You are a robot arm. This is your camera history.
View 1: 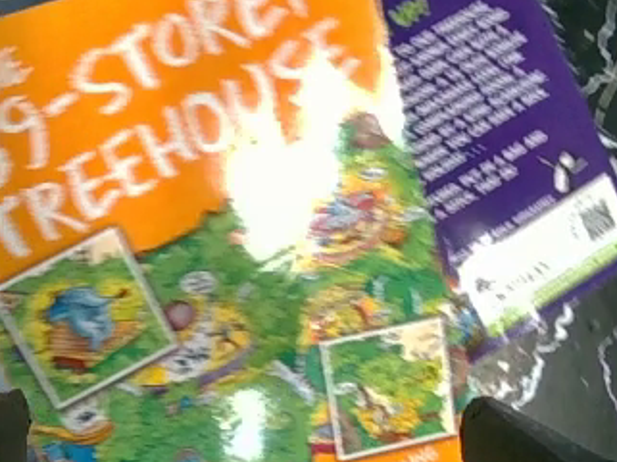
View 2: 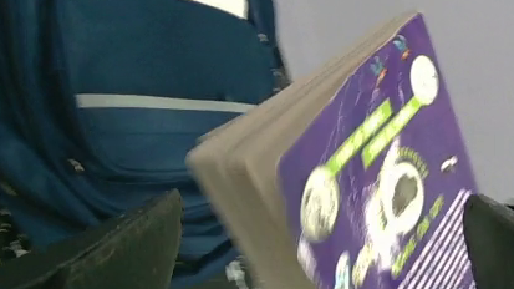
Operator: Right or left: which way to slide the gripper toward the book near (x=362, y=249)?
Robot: Hmm, right.
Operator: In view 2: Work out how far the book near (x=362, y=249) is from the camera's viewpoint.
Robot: Close to 171 mm.
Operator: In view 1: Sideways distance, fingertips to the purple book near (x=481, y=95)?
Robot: Looks like 78 mm right.
